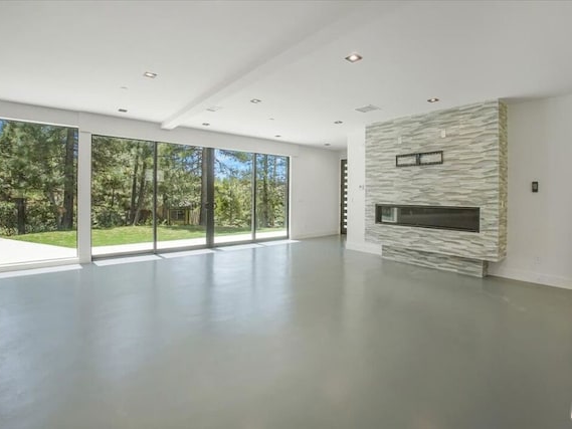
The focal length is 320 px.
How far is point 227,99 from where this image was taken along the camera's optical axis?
4987mm

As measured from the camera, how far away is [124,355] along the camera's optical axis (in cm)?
258

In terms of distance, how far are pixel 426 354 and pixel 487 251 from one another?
3050 mm

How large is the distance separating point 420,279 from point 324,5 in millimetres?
3977

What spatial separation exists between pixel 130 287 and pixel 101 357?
2.03 metres

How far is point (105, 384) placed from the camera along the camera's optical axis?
219cm

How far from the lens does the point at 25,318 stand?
337 centimetres

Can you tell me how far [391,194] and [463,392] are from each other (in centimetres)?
445

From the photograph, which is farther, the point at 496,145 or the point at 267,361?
the point at 496,145

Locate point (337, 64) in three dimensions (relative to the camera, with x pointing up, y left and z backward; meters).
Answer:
(1.68, -0.58, -3.51)

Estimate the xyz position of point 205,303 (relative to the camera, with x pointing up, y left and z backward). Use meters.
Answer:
(-1.06, 0.95, -3.79)

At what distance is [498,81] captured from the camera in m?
3.91

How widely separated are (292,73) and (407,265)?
4.00 meters

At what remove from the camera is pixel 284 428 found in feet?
5.70

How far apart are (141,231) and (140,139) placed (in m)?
1.96

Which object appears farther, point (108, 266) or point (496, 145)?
point (108, 266)

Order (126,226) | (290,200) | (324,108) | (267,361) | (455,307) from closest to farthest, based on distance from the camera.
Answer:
(267,361), (455,307), (324,108), (126,226), (290,200)

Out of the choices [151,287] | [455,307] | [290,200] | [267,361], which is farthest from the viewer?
[290,200]

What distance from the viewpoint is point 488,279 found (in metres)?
4.81

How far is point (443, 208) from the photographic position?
5.39 m

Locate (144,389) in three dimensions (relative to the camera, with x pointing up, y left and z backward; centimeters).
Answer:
(-116, 93, -212)

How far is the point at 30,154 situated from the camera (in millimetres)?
5725
